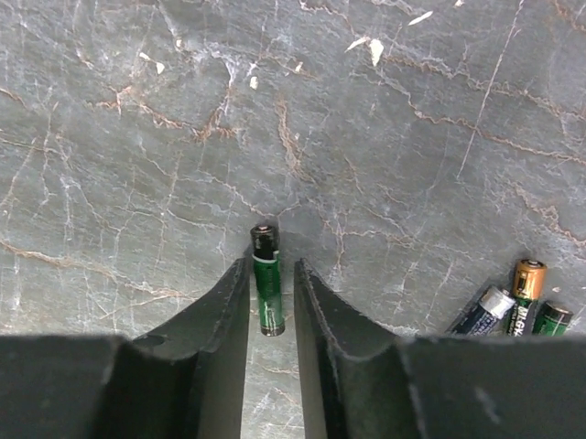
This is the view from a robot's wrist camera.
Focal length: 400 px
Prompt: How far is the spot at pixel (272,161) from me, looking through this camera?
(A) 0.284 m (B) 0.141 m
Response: (B)

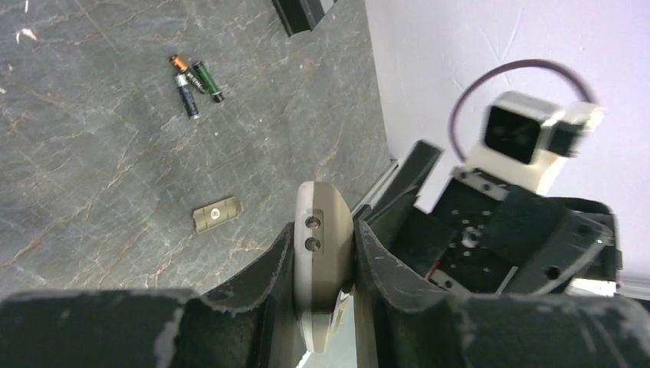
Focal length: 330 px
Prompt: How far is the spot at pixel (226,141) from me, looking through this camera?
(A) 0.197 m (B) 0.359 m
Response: (B)

